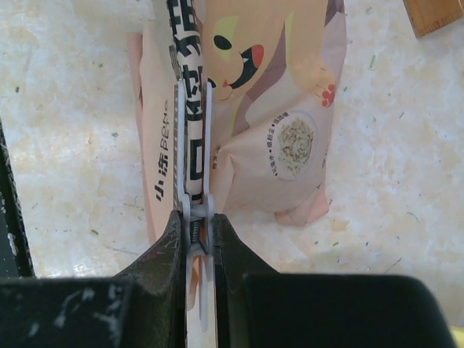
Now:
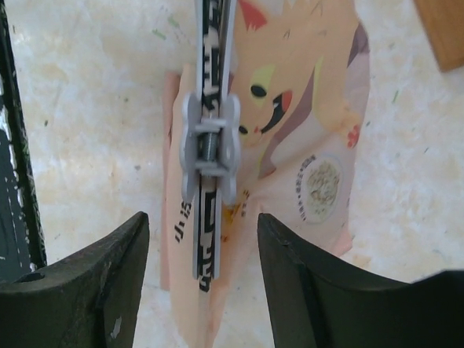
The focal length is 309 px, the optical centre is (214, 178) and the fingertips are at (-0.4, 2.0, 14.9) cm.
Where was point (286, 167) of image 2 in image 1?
[260, 124]
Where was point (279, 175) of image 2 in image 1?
[252, 131]
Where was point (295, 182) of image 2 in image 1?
[266, 137]
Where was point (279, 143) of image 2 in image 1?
[253, 101]
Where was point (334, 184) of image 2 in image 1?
[307, 143]
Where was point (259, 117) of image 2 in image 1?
[227, 71]
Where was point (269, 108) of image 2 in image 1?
[238, 62]
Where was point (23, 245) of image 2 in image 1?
out of view
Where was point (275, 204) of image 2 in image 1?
[246, 157]
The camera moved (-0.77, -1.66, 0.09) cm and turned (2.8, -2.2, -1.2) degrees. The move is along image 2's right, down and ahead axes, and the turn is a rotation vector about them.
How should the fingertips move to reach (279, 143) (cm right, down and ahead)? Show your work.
Match in image 1: (253, 101)
Lens distortion: small
With the camera's turn undone = (253, 101) rotated by (-2.8, 2.2, 1.2) degrees = (266, 117)
Parallax in y = 117 - 143 = -26 px
Pixels from centre = 117 - 178 = -61 px
Depth = (focal length * move down - pixels from centre * move ahead) / parallax = (309 * (-1.66) - (-61) * 0.09) / (-26) = (-512.94 - (-5.49)) / (-26) = -507.45 / (-26) = 19.5 cm
Right of the camera = (x - centre x) * depth / focal length = (279 - 214) * 19.5 / 309 = 4.1 cm
Down from the camera = (y - centre y) * depth / focal length = (143 - 178) * 19.5 / 309 = -2.2 cm
Offset = (right, down, depth) - fingertips = (4.1, -2.2, 19.5) - (-0.4, 2.0, 14.9) = (4.5, -4.2, 4.6) cm
Would the fingertips close on that exact spot? no
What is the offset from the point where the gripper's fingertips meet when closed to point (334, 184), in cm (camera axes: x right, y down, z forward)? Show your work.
Match in image 1: (307, 143)
Lens distortion: small
With the camera's turn undone = (307, 143) rotated by (-2.8, 2.2, 1.2) degrees = (320, 160)
Parallax in y = 160 - 184 = -24 px
Pixels from centre = 160 - 178 = -18 px
Depth = (focal length * move down - pixels from centre * move ahead) / parallax = (309 * (-1.66) - (-18) * 0.09) / (-24) = (-512.94 - (-1.62)) / (-24) = -511.32 / (-24) = 21.3 cm
Right of the camera = (x - centre x) * depth / focal length = (334 - 214) * 21.3 / 309 = 8.3 cm
Down from the camera = (y - centre y) * depth / focal length = (184 - 178) * 21.3 / 309 = 0.4 cm
Offset = (right, down, depth) - fingertips = (8.3, 0.4, 21.3) - (-0.4, 2.0, 14.9) = (8.7, -1.6, 6.4) cm
Would the fingertips close on that exact spot? no
